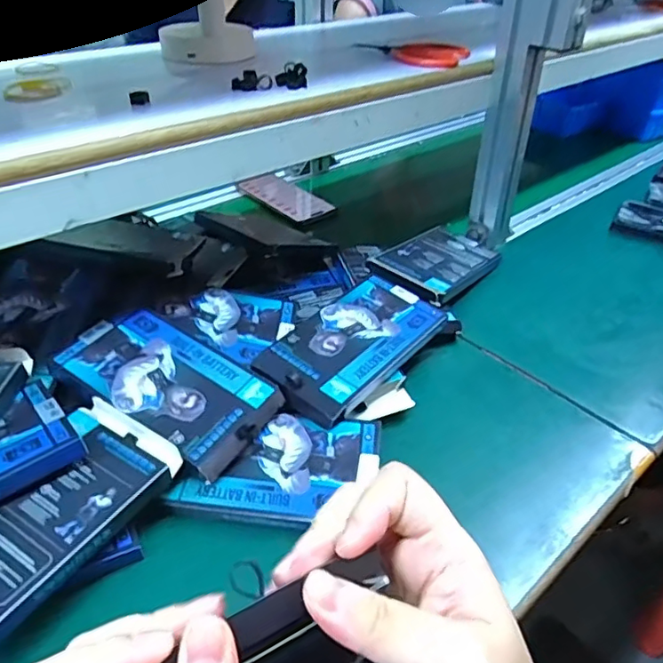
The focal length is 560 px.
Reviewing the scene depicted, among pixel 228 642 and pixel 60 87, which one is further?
pixel 60 87

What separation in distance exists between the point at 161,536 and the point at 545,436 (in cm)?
32.8

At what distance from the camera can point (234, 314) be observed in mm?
543

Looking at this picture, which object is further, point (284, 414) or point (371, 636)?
point (284, 414)

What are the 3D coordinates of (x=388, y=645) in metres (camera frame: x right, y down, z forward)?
(0.019, 0.105, 0.188)

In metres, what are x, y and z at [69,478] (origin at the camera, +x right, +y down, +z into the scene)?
(-0.179, 0.101, 0.384)

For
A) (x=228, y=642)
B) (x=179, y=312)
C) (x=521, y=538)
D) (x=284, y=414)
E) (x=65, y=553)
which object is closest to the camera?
(x=228, y=642)

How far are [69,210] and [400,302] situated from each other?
0.308 meters

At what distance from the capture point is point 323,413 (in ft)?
1.513

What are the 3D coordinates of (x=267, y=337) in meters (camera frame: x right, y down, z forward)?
(-0.060, 0.005, 0.531)

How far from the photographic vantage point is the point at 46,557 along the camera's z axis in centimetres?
33.9

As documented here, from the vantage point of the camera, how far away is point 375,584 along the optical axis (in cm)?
21.3

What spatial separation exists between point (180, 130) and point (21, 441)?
24.7 cm

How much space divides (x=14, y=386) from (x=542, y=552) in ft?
1.342

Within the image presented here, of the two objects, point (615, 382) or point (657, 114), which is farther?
point (657, 114)

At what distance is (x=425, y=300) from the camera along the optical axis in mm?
581

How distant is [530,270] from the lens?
28.14 inches

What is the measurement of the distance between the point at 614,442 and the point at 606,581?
0.735 meters

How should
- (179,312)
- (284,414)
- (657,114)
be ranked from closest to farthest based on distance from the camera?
(284,414) < (179,312) < (657,114)

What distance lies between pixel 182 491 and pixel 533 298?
45.3cm

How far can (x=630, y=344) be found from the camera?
0.598 meters

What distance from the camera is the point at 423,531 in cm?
21.8

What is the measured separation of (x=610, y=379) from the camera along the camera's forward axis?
1.813 ft
